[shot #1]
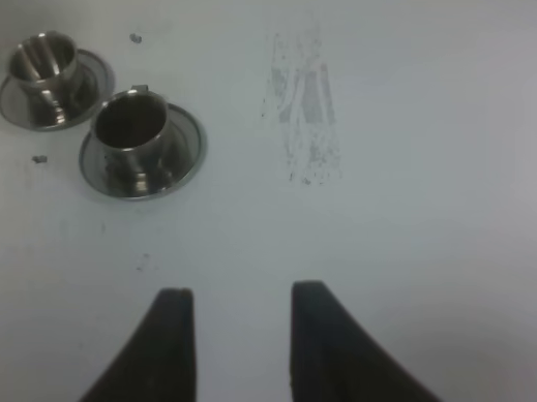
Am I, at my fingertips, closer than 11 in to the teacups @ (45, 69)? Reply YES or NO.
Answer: NO
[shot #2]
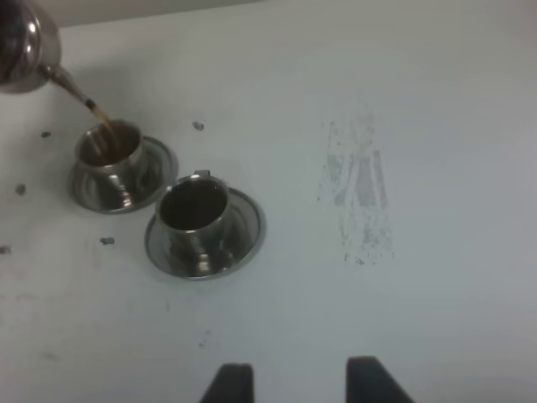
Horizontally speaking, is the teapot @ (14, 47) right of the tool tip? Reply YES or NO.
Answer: NO
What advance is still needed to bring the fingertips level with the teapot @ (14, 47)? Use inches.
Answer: 12.7 in
